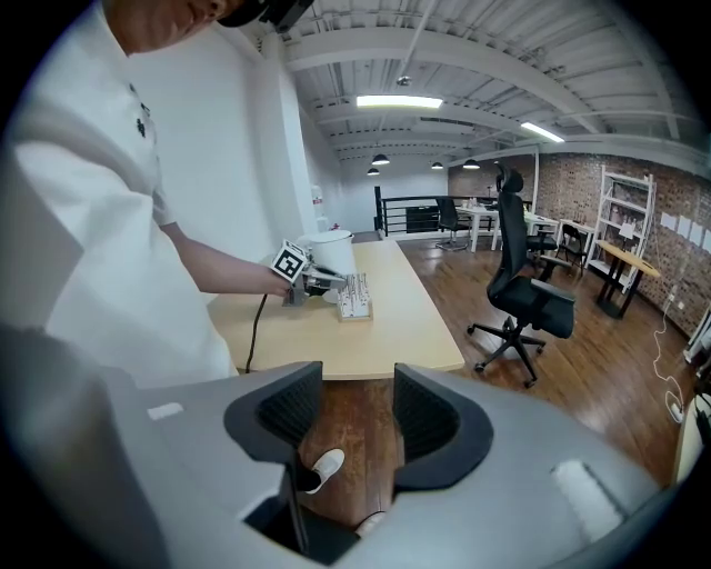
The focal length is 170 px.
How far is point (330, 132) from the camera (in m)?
3.534
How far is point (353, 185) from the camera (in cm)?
467.7
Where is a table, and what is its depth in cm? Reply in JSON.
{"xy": [389, 332], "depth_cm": 42.3}
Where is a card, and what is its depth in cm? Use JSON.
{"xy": [357, 295], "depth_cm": 46.0}
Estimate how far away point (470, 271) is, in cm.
208.0
